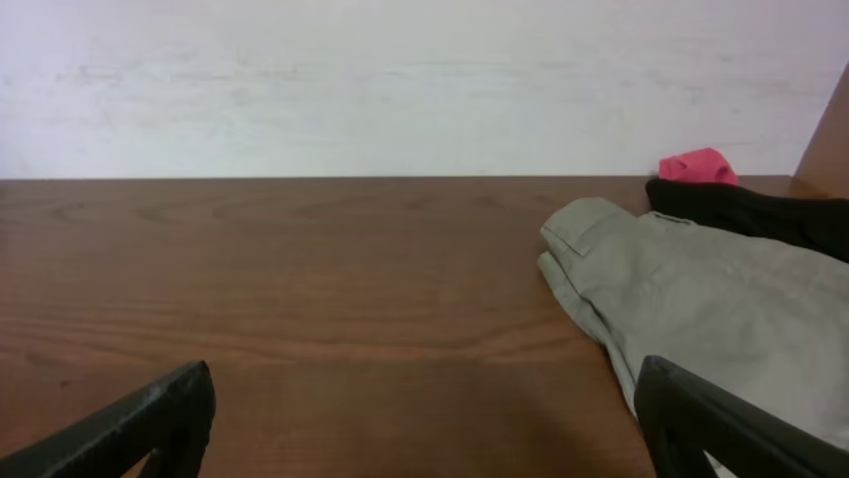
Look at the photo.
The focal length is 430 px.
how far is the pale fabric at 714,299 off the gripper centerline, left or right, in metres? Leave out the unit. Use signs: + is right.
0.216
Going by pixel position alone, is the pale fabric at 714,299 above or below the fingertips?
above
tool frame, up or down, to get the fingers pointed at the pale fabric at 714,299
down
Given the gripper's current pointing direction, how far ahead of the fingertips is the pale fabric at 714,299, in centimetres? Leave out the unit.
19.9
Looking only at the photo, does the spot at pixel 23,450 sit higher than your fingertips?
no
